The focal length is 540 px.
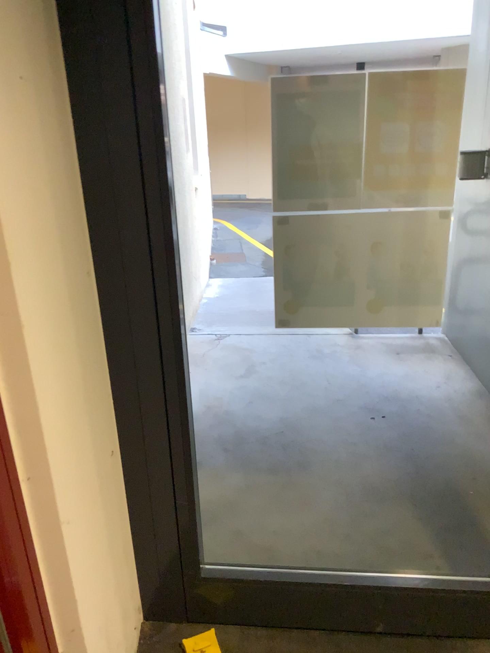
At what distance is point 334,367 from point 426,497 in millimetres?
1258

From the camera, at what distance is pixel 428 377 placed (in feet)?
10.8

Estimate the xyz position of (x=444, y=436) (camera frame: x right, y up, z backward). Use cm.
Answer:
(100, -58, -270)

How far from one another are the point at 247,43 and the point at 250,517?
8.45ft

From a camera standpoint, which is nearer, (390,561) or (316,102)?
(316,102)

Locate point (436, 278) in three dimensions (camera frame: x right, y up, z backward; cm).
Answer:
(48, 10, -135)

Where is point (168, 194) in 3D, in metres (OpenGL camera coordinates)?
(-0.18, 0.30, -1.29)

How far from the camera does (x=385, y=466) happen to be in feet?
8.15

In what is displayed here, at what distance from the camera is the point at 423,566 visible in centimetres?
196

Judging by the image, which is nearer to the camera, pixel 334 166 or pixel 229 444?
pixel 334 166

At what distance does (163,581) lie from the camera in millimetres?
1691

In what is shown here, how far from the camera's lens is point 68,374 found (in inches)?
45.0

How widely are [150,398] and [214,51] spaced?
101 inches

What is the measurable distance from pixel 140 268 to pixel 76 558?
67cm

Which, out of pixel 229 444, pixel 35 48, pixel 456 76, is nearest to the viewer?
pixel 35 48

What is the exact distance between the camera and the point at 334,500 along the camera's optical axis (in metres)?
2.28

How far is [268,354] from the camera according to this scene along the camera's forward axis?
365 centimetres

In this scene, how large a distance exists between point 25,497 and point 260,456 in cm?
169

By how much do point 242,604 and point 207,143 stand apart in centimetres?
276

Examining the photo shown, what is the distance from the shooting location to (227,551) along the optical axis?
203 cm

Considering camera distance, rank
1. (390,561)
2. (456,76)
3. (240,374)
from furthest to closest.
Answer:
(240,374)
(390,561)
(456,76)

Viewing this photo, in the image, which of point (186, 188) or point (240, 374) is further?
point (186, 188)

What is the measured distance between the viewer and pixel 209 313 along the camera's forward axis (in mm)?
3865
